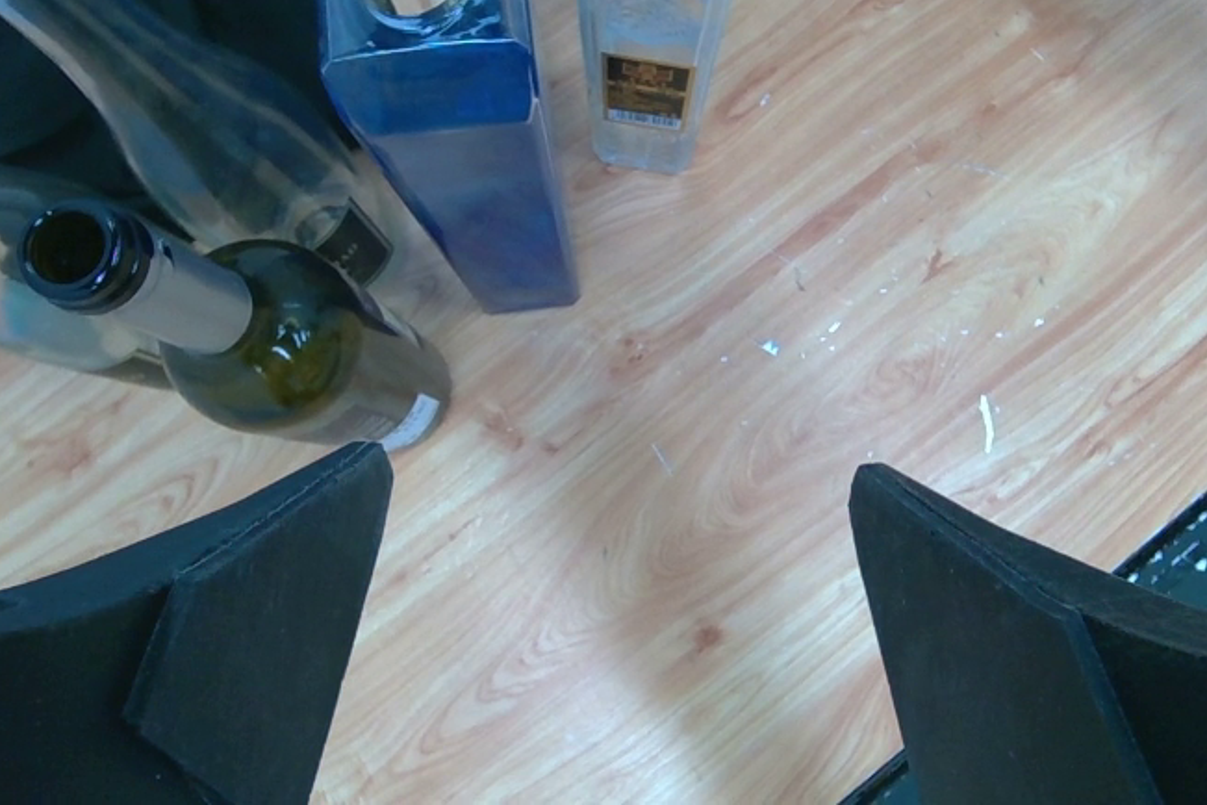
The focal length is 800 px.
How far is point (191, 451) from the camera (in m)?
0.475
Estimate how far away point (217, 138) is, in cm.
31.3
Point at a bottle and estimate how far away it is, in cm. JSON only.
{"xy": [429, 45], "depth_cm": 21.6}
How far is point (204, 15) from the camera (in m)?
0.445
